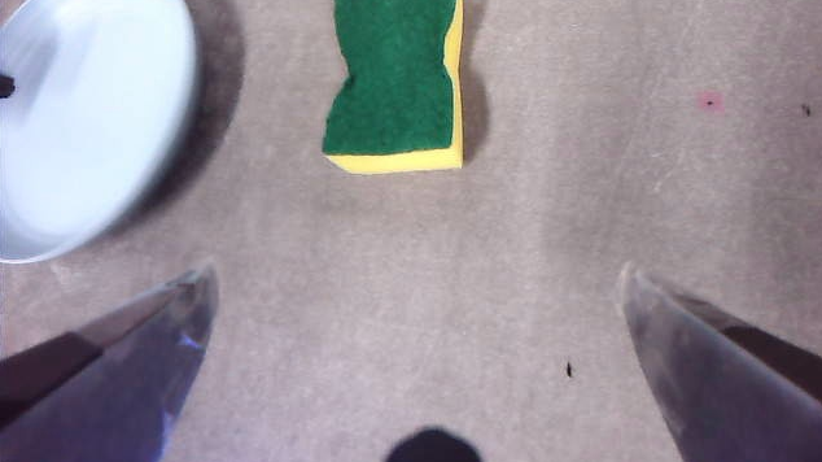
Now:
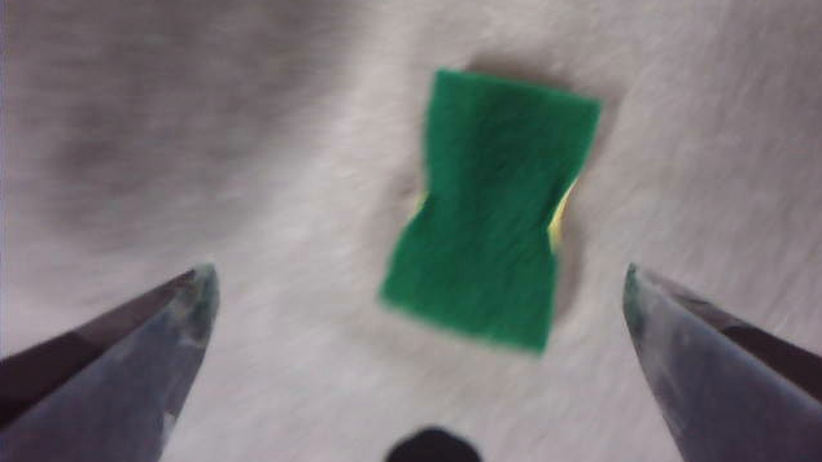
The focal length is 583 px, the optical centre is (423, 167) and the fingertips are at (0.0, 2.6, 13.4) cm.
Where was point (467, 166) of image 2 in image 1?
[370, 38]
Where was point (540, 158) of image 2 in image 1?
[422, 13]
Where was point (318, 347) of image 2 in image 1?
[299, 226]
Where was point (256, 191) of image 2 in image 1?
[226, 129]
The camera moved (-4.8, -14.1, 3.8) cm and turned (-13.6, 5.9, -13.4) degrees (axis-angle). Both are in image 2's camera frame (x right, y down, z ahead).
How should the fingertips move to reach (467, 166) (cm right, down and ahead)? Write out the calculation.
Match in image 1: (370, 38)
Lens distortion: small
Corrected for the turn = (370, 38) rotated by (13.6, -5.9, 13.4) degrees = (354, -137)
Disparity in y = -137 − 166 = -303 px
Pixels from centre = -137 − 167 = -304 px
Depth = (focal length × move down − pixels from centre × move ahead) / disparity = (583 × (-14.1) − (-304) × 3.8) / (-303) = (-8220.3 − (-1155.2)) / (-303) = -7065.1 / (-303) = 23.3 cm
Right of the camera = (x − centre x) × depth / focal length = (467 − 423) × 23.3 / 583 = 1.8 cm
Down from the camera = (y − centre y) × depth / focal length = (166 − 167) × 23.3 / 583 = 0.0 cm
Offset = (right, down, depth) − fingertips = (1.8, 0.0, 23.3) − (0.0, 2.6, 13.4) = (1.8, -2.6, 9.9) cm
Is that point where the fingertips would close? no
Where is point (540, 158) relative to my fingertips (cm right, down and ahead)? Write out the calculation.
Match in image 1: (422, 13)
Lens distortion: small
Corrected for the turn = (422, 13) rotated by (13.6, -5.9, 13.4) degrees = (416, -150)
Disparity in y = -150 − 158 = -308 px
Pixels from centre = -150 − 167 = -317 px
Depth = (focal length × move down − pixels from centre × move ahead) / disparity = (583 × (-14.1) − (-317) × 3.8) / (-308) = (-8220.3 − (-1204.6)) / (-308) = -7015.7 / (-308) = 22.8 cm
Right of the camera = (x − centre x) × depth / focal length = (540 − 423) × 22.8 / 583 = 4.6 cm
Down from the camera = (y − centre y) × depth / focal length = (158 − 167) × 22.8 / 583 = -0.4 cm
Offset = (right, down, depth) − fingertips = (4.6, -0.4, 22.8) − (0.0, 2.6, 13.4) = (4.6, -3.0, 9.4) cm
Is that point where the fingertips would close? no
